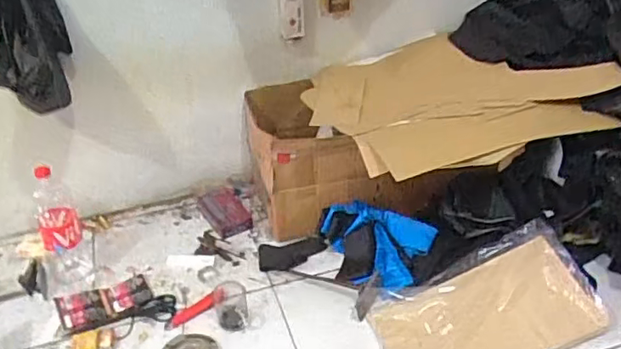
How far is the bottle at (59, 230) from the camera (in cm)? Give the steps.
Opposite edges: (47, 164), (71, 293)
True size: about 29.1 cm
Size in the image = sqrt((71 - 47)^2 + (293 - 164)^2) = 131 px
Focal length: about 570 px
Depth = focal length * true size / size in the image = 570 * 29.1 / 131 = 126.6 cm
